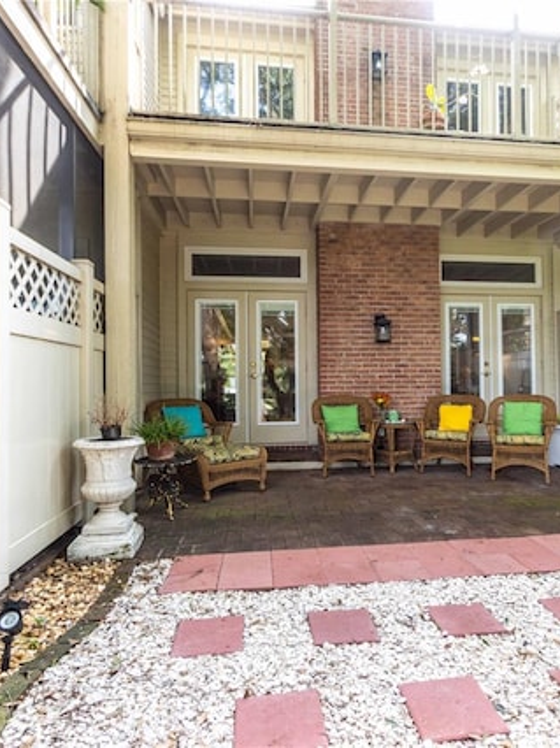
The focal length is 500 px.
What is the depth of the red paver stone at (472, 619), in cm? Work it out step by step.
Endpoints: (428, 609), (507, 630)
Physical size ~ 35.0 cm
Apparent size = sqrt((507 - 428)**2 + (630 - 609)**2) = 82 px
Depth = focal length * physical size / apparent size = 500 * 35.0 / 82 = 213.4 cm
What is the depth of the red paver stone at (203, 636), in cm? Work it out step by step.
Endpoints: (172, 640), (243, 633)
Physical size ~ 29.1 cm
Apparent size = sqrt((243 - 172)**2 + (640 - 633)**2) = 71 px
Depth = focal length * physical size / apparent size = 500 * 29.1 / 71 = 204.9 cm
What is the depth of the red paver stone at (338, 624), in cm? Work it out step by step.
Endpoints: (309, 628), (376, 626)
Physical size ~ 28.2 cm
Apparent size = sqrt((376 - 309)**2 + (628 - 626)**2) = 67 px
Depth = focal length * physical size / apparent size = 500 * 28.2 / 67 = 210.4 cm
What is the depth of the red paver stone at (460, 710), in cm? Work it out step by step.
Endpoints: (400, 687), (507, 731)
Physical size ~ 36.0 cm
Apparent size = sqrt((507 - 400)**2 + (731 - 687)**2) = 116 px
Depth = focal length * physical size / apparent size = 500 * 36.0 / 116 = 155.2 cm
